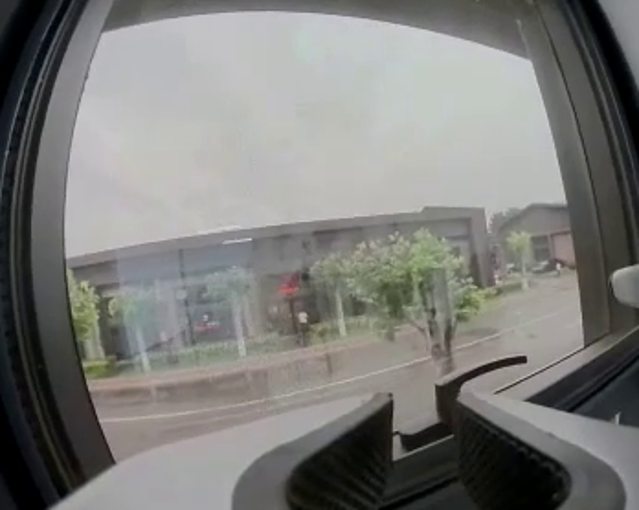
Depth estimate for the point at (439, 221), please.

280mm

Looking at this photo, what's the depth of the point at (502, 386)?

254mm

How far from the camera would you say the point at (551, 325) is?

281mm

